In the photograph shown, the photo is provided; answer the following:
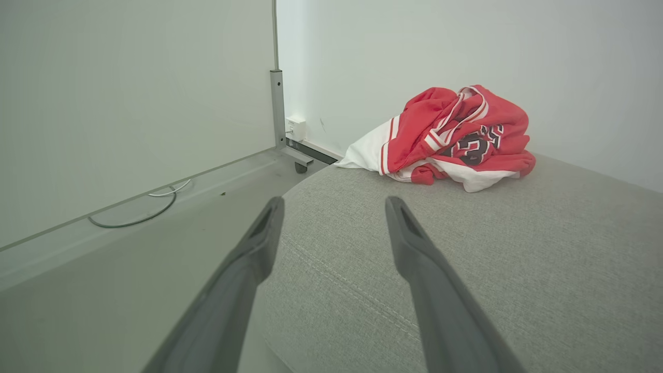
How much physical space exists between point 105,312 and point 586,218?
0.82m

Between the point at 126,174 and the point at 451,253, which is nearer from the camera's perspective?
the point at 451,253

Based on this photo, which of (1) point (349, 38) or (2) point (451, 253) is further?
(1) point (349, 38)

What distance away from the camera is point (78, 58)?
0.49 metres

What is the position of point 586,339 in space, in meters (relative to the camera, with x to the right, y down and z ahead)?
(0.203, 0.114, 0.189)

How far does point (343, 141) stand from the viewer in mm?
993

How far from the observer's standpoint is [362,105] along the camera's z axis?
34.70 inches

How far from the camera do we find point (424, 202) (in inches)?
12.54

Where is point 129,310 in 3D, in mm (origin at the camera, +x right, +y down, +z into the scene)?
(-418, 232, 495)

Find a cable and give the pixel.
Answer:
[142, 220]

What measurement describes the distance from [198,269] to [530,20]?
960 mm

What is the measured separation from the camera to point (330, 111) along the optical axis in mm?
975

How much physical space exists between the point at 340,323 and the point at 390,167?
0.20 meters

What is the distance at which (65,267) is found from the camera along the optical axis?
0.57m

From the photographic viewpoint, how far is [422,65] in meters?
0.71

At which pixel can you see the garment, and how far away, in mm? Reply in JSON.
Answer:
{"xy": [450, 137], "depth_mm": 344}

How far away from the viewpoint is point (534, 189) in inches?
13.13

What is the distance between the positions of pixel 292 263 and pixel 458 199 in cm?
22.3

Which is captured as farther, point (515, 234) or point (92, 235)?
point (92, 235)
